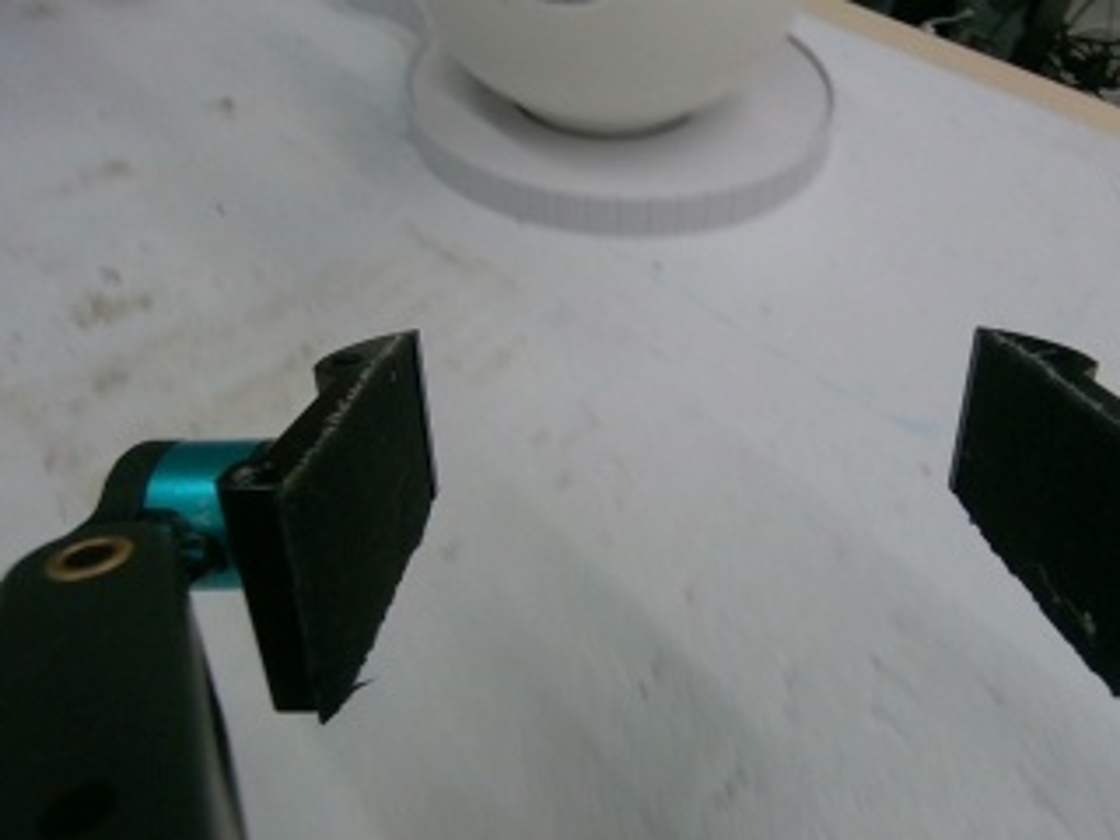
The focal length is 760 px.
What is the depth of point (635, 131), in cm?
26.4
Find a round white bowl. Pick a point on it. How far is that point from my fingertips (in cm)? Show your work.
Where the fingertips would meet: at (692, 463), depth ~ 11.2 cm
Round white bowl: at (610, 64), depth ~ 22.7 cm
Forward = object depth - fingertip depth = 22.7 - 11.2 = 11.5 cm
Right of the fingertips ~ -1.5 cm
Down from the fingertips ~ -11.3 cm
Total distance = sqrt(forward**2 + right**2 + down**2) = sqrt(11.5**2 + (-1.5)**2 + (-11.3)**2) = 16.2 cm
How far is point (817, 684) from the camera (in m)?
0.16
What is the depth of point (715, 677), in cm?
16.0
